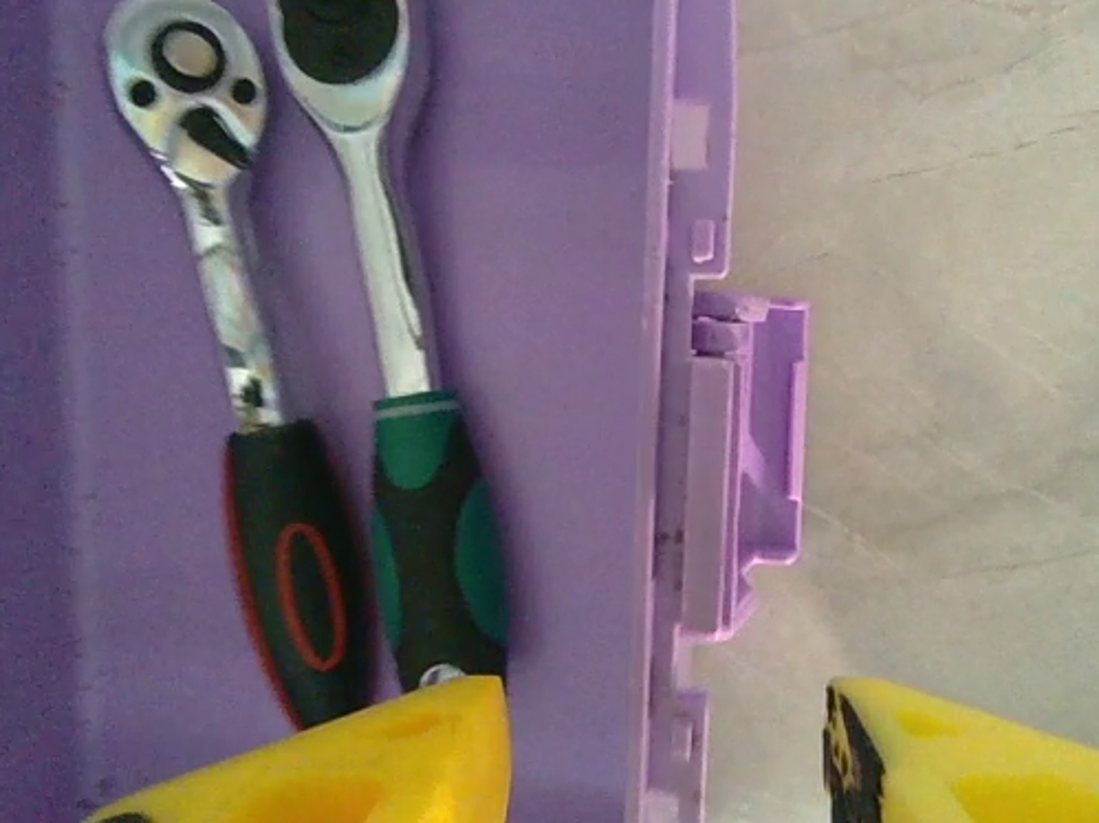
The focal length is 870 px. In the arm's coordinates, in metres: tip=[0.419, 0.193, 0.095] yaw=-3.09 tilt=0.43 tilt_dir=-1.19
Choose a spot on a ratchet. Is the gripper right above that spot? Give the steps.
Ratchet: at (183, 64)
Going straight down, the gripper lands at: (718, 562)
Offset right in the picture ≈ -0.096 m
Offset up in the picture ≈ 0.094 m
Picture right, in the arm's axes = (cos(yaw), sin(yaw)) = (cos(-3.09), sin(-3.09)) = (-0.999, -0.052)
Picture up, in the arm's axes = (-sin(yaw), cos(yaw)) = (0.052, -0.999)
Move = offset right × picture right + offset up × picture up = -0.096 × (-0.999, -0.052) + 0.094 × (0.052, -0.999) = (0.101, -0.089) m
Target = tip + move = (0.419, 0.193) + (0.101, -0.089) = (0.520, 0.104) m
Distance to move = √(0.101² + (-0.089)²) = 0.135 m
Lined up (within 0.02 m)? 0.135 ≥ 0.02, so no
